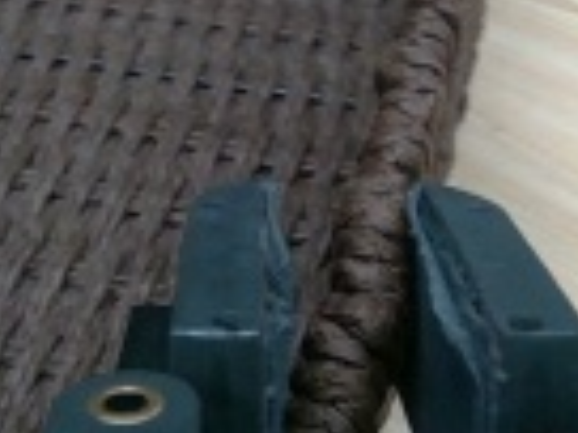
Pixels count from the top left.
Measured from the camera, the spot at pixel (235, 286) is 8.3 centimeters away.
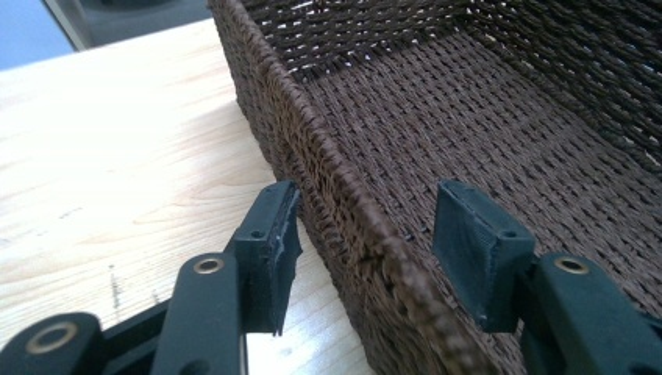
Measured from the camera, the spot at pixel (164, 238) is 21.8 centimeters away.
